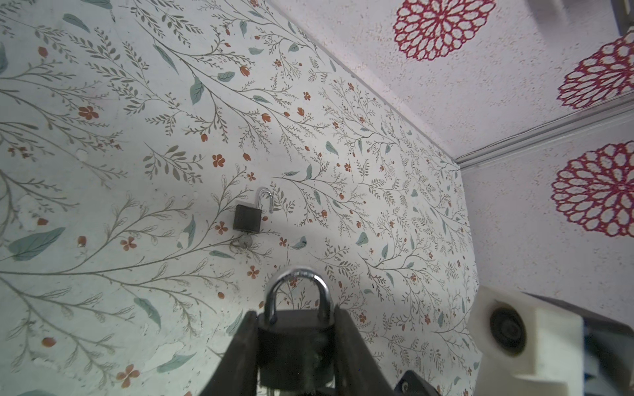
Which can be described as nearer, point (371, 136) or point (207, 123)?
point (207, 123)

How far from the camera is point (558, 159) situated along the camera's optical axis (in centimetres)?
57.7

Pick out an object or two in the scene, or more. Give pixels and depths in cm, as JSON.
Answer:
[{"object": "ringed key", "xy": [242, 243], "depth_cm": 26.4}, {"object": "black padlock", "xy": [295, 343], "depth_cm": 8.3}]

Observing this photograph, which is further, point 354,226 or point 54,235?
point 354,226

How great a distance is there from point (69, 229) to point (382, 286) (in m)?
0.410

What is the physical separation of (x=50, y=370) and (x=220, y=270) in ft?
0.449

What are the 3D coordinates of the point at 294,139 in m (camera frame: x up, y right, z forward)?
(0.086, -0.008, 0.358)

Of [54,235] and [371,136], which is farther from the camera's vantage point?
[371,136]

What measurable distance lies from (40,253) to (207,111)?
0.670ft

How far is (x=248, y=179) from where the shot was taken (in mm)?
296

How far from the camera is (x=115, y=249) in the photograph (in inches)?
8.02

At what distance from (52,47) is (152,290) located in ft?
0.799

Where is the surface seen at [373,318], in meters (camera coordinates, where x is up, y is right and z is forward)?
(-0.184, 0.121, 0.355)

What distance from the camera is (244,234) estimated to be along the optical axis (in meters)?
0.268

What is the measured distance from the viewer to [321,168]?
377 mm

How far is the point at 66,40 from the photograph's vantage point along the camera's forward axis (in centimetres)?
22.4

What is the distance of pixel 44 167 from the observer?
0.628 feet

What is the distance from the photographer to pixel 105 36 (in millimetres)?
245
